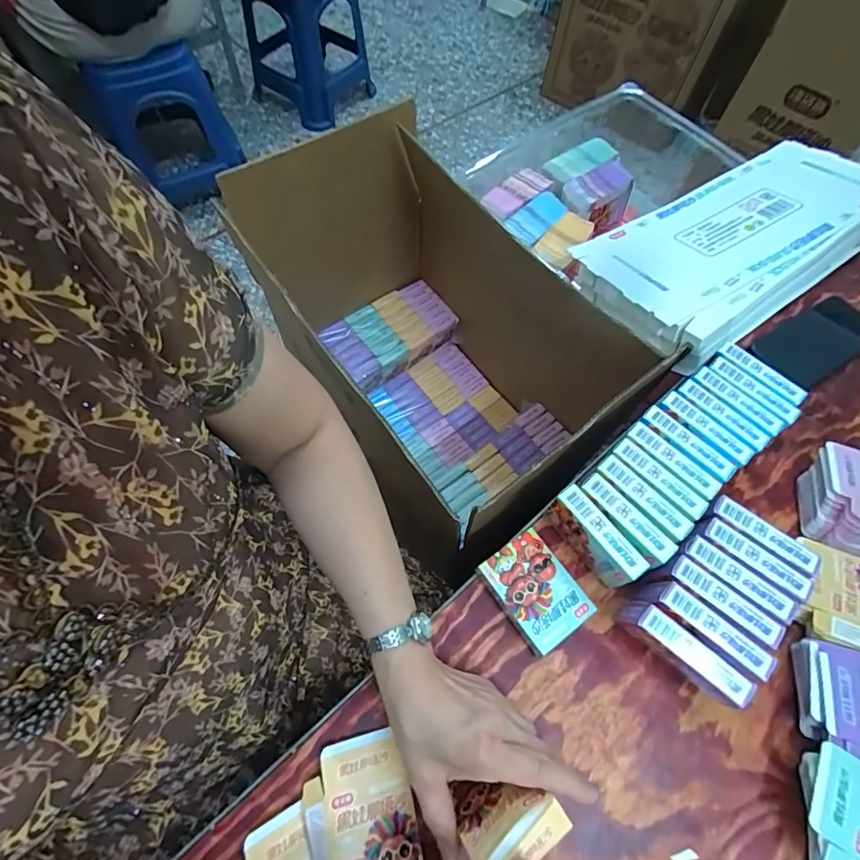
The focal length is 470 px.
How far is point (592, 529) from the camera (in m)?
0.422
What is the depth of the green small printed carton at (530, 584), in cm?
43.6
